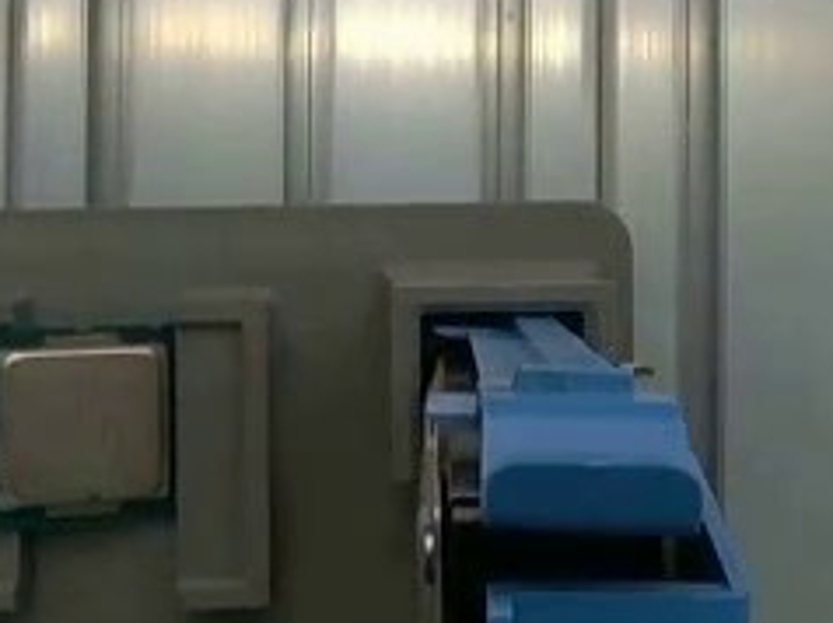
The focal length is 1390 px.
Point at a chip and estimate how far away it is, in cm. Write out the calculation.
Location: (75, 428)
Edge pixels: (80, 337), (80, 516)
Span in pixels = 516 - 337 = 179 px
True span ≈ 3.4 cm
Distance from the camera = focal length · true span / span in pixels = 1390 · 3.4 / 179 = 26.4 cm
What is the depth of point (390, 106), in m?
0.282
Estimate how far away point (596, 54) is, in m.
0.286
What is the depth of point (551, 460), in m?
0.117
